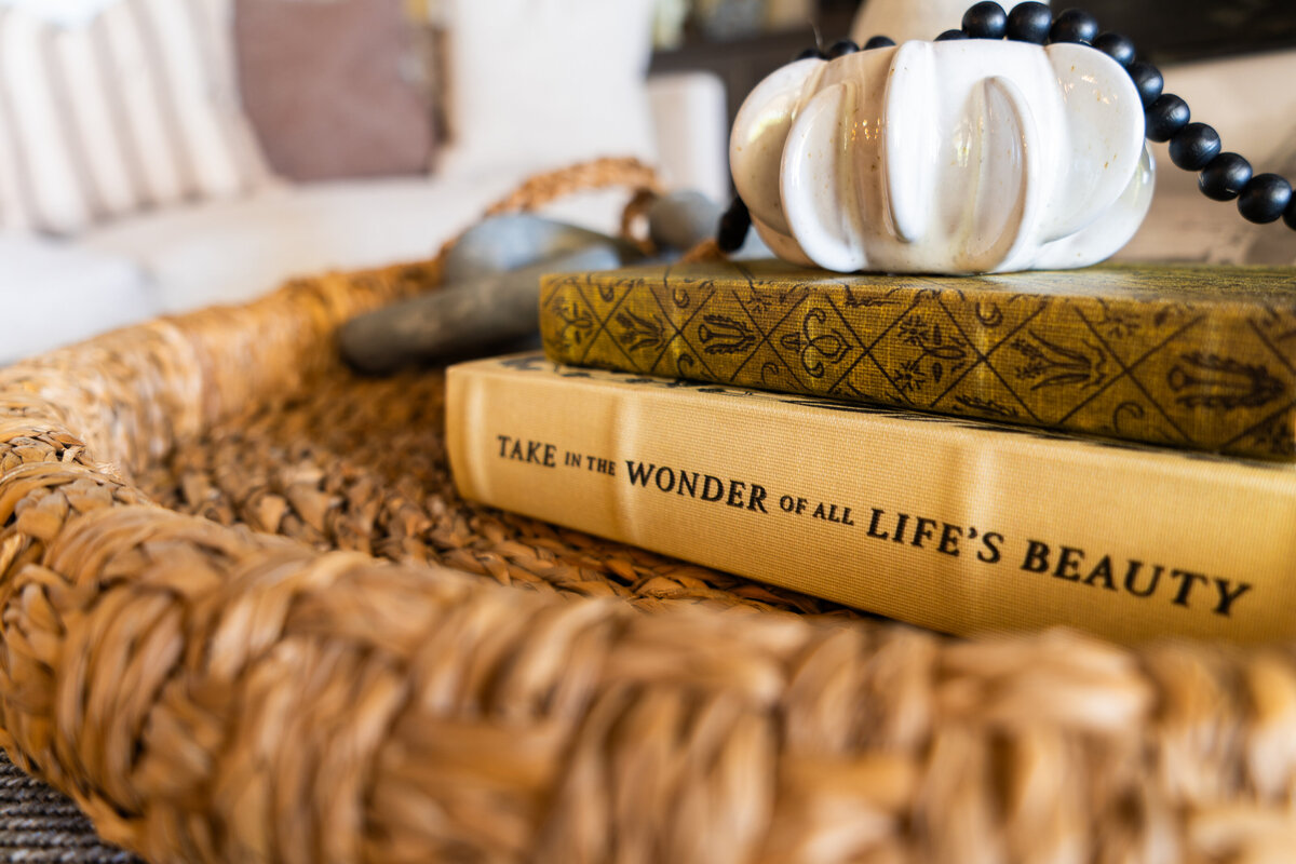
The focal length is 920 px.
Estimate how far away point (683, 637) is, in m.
0.162
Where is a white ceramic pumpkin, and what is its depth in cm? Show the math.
Position in the image: (944, 160)
Edge pixels: (730, 163), (1149, 156)
Apparent size = sqrt((1149 - 730)**2 + (163 - 156)**2) = 419 px
Physical size ~ 11.0 cm
Depth = focal length * physical size / apparent size = 920 * 11.0 / 419 = 24.2 cm
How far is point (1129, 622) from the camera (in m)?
0.203
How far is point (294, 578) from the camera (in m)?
0.173
